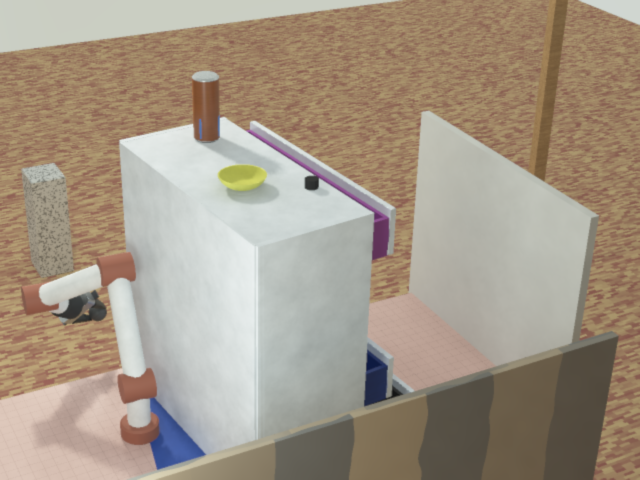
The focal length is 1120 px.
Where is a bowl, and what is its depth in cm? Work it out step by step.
Position in the image: (242, 177)
Edges: (218, 177), (265, 177)
Size in the image = 265 - 218 = 47 px
Real size: about 8.6 cm
Depth = focal length * real size / size in the image = 1120 * 8.6 / 47 = 204.9 cm
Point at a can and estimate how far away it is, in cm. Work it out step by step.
Position in the image: (206, 106)
Edges: (206, 71), (206, 142)
Size in the image = 142 - 71 = 71 px
Real size: about 14.0 cm
Depth = focal length * real size / size in the image = 1120 * 14.0 / 71 = 220.8 cm
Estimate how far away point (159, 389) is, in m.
2.376
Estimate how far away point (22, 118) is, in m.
5.635
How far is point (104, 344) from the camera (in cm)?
385.9
